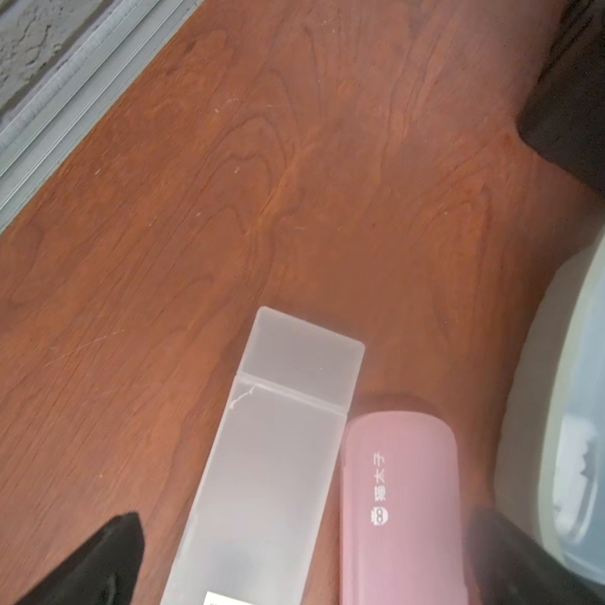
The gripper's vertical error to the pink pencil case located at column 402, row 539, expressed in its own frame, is 12 centimeters down.
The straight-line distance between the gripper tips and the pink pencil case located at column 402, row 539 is 15 centimeters.
